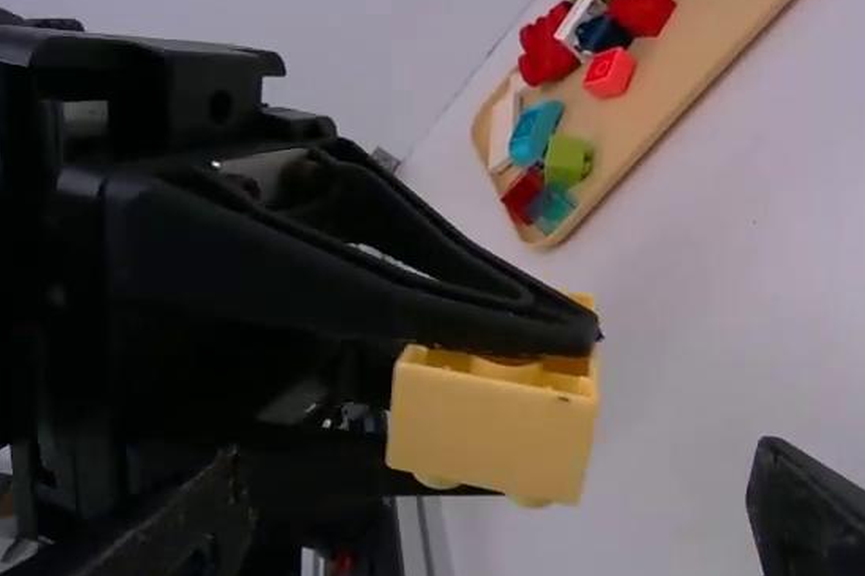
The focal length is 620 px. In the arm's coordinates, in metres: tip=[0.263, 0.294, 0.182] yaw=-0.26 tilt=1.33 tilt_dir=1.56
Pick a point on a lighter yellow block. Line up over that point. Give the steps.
Lighter yellow block: at (477, 422)
Going straight down, the gripper lands at: (498, 475)
Error right in the image ≈ 0.003 m
Error up in the image ≈ 0.006 m
Image right, in the arm's axes = (cos(yaw), sin(yaw)) = (cos(-0.26), sin(-0.26)) = (0.966, -0.257)
Image up, in the arm's axes = (-sin(yaw), cos(yaw)) = (0.257, 0.966)
Move = error right × image right + error up × image up = 0.003 × (0.966, -0.257) + 0.006 × (0.257, 0.966) = (0.004, 0.005) m
Target = tip + move = (0.263, 0.294) + (0.004, 0.005) = (0.267, 0.299) m
Length of the move = √(0.004² + 0.005²) = 0.006 m
Lined up before moving (within 0.02 m)? 0.006 < 0.02, so yes
